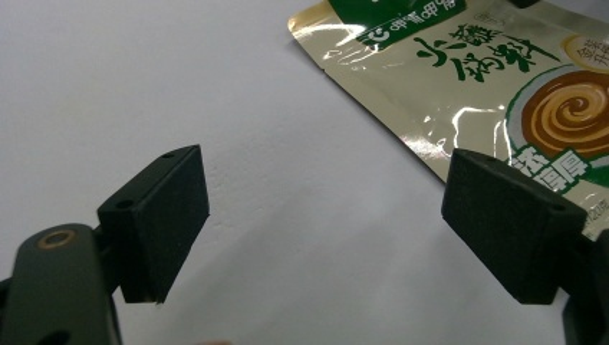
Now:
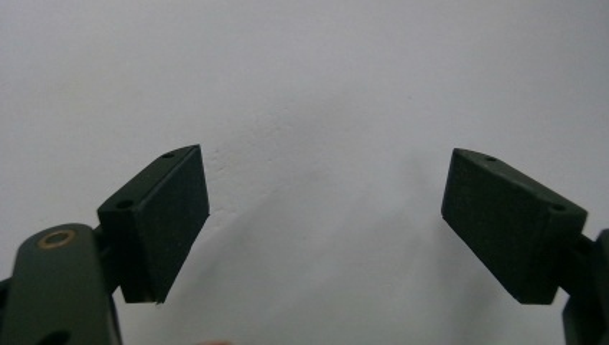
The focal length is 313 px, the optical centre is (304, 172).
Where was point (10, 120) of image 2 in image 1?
[15, 139]
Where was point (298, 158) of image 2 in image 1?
[292, 174]
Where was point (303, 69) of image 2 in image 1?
[296, 89]
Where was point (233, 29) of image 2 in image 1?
[229, 51]
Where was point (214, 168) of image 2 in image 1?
[213, 185]
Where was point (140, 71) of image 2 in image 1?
[140, 91]
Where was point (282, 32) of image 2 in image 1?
[276, 53]
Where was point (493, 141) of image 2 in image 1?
hidden
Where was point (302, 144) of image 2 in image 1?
[296, 160]
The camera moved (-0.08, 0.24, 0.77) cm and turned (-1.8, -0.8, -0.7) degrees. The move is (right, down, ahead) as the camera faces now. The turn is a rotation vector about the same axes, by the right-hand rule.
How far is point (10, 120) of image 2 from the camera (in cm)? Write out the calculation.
In image 1: (15, 139)
Lens distortion: small
Without the rotation = (15, 139) rotated by (1.8, 0.8, 0.7) degrees = (22, 126)
Disparity in x = 22 - 10 = 12 px
Pixels from centre = 22 - 304 = -282 px
Depth = (focal length * move right - pixels from centre * move ahead) / disparity = (313 * (-0.08) - (-282) * 0.77) / 12 = (-25.04 - (-217.14)) / 12 = 192.1 / 12 = 16.0 cm
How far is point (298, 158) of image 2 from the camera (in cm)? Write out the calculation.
In image 1: (292, 174)
Lens distortion: small
Without the rotation = (292, 174) rotated by (1.8, 0.8, 0.7) degrees = (296, 164)
Disparity in y = 164 - 158 = 6 px, too small to triangulate
Depth: about 13.4 cm
